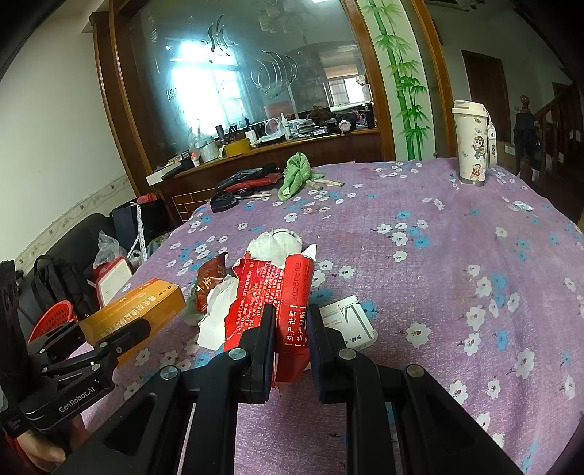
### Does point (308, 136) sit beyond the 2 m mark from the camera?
No.

